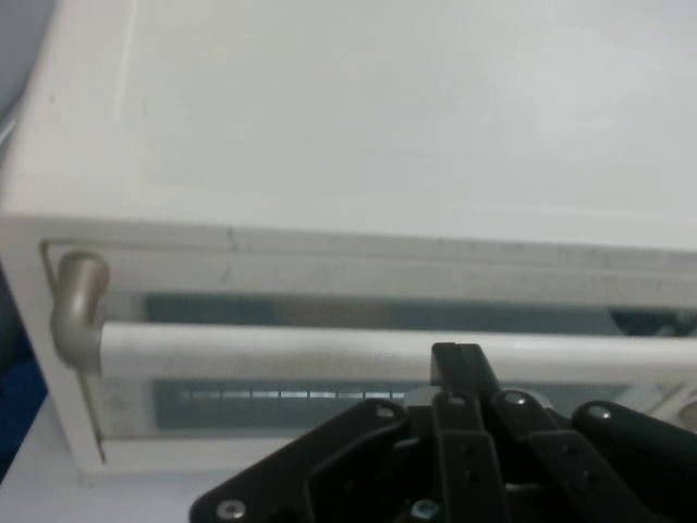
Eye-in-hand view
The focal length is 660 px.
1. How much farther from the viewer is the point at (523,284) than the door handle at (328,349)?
About 5.4 cm.
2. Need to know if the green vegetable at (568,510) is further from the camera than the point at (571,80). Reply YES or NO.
No green vegetable in view, so I can't say.
